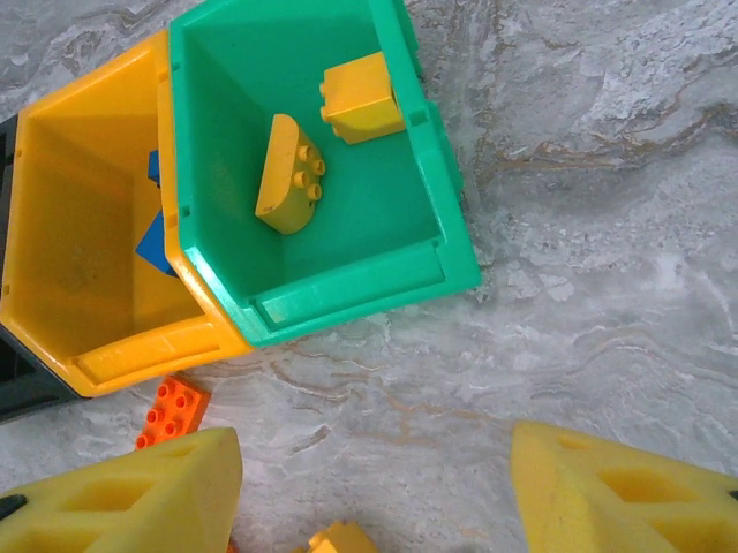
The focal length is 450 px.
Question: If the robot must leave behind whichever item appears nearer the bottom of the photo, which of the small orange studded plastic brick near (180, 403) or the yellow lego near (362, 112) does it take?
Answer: the yellow lego

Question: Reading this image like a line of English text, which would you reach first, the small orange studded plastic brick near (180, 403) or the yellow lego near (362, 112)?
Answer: the small orange studded plastic brick

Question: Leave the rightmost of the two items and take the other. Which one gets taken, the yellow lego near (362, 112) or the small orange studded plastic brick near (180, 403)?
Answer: the small orange studded plastic brick

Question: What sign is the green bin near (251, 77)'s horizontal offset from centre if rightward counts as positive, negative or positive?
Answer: negative

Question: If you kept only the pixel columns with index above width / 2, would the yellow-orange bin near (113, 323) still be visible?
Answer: no

